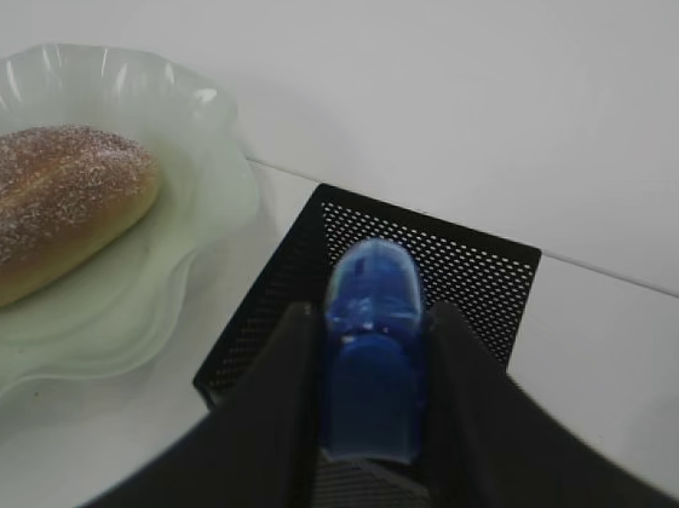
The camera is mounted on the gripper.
The pencil sharpener has a width of 1.7 cm.
Measured end to end, the pencil sharpener is approximately 4.4 cm.
Checking the pencil sharpener against the plate, the one with less depth is the pencil sharpener.
The pencil sharpener near column 372, row 345 lies at a distance from the plate near column 178, row 278 of about 16.4 cm.
